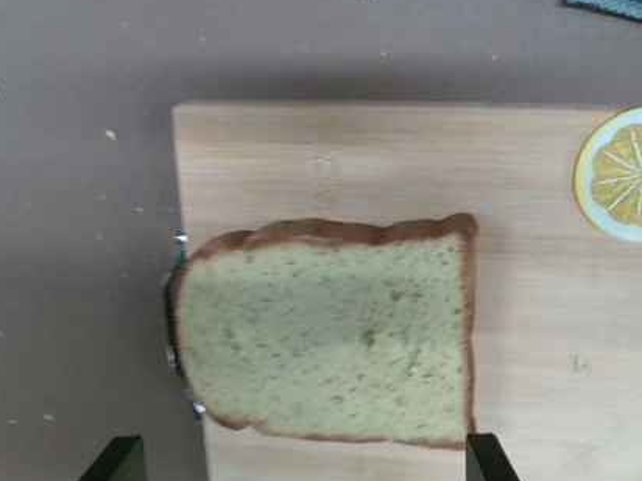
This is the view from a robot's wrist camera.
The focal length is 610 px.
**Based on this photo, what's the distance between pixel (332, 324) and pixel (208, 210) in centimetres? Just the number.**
8.1

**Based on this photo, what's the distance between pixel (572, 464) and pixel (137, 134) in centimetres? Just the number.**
27.4

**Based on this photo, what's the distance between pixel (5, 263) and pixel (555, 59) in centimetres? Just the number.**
29.8

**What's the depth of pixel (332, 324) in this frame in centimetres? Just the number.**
28.1

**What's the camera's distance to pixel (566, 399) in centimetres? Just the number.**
29.1

